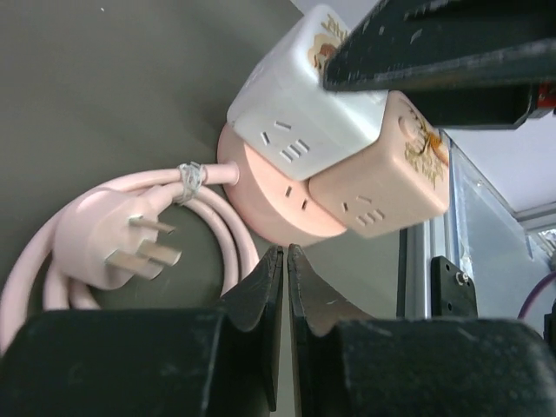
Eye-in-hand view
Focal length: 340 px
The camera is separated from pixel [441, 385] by 2.9 centimetres.
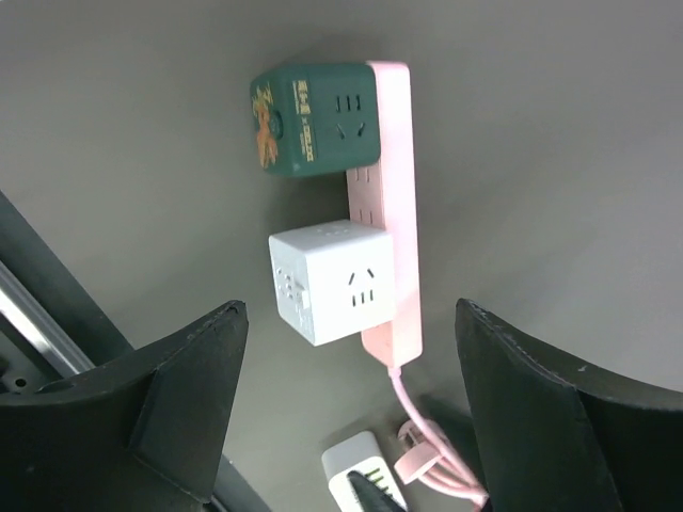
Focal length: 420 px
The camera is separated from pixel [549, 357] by 9.2 centimetres.
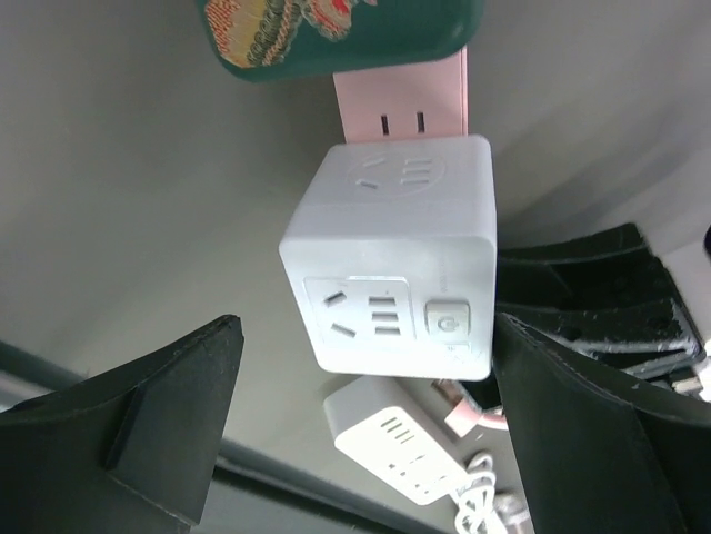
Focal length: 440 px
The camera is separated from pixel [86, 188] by 16.9 centimetres.
